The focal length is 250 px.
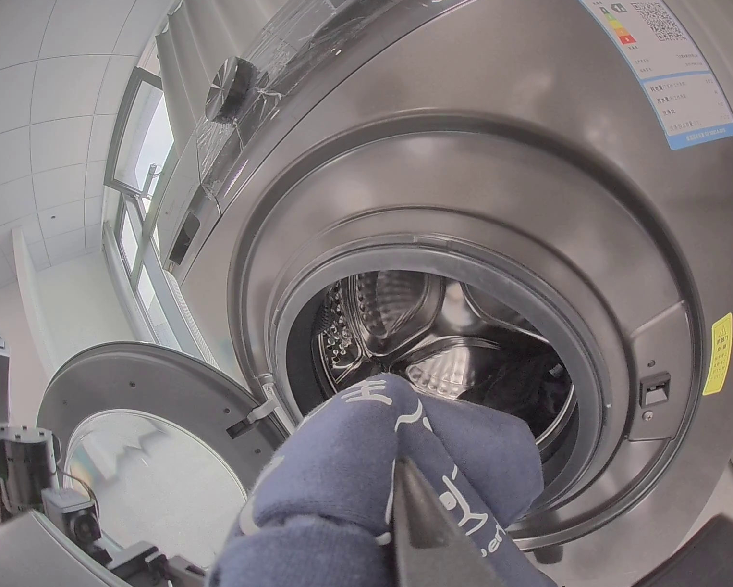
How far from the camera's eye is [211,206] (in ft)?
0.731

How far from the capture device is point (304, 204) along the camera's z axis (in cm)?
18.1

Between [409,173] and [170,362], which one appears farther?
[170,362]

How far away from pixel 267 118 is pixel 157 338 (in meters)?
3.363

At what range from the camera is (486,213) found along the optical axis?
12.7 cm

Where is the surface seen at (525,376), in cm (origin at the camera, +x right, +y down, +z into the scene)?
(25.0, 12.5, 33.5)

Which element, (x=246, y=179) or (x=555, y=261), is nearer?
(x=555, y=261)

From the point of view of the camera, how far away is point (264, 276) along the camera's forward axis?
23.0cm

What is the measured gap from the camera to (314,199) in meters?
0.175

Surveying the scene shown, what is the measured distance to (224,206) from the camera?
215 mm

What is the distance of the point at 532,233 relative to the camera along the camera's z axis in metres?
0.118

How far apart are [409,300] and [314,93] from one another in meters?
0.390

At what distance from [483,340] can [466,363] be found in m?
0.065

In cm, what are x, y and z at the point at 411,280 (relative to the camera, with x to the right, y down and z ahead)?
(8.4, -2.5, 46.8)

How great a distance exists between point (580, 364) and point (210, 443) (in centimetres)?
37.6

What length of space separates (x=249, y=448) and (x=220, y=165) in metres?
0.315

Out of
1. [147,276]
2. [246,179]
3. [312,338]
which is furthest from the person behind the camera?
[147,276]

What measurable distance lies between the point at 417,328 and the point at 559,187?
0.409 metres

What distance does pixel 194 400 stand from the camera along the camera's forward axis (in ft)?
0.815

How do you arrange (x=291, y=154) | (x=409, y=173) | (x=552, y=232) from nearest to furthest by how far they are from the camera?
(x=552, y=232)
(x=409, y=173)
(x=291, y=154)

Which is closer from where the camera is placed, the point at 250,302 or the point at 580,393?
the point at 580,393

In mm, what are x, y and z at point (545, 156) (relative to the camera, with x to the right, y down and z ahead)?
(87, -70, 99)

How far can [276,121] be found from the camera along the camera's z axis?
0.158m
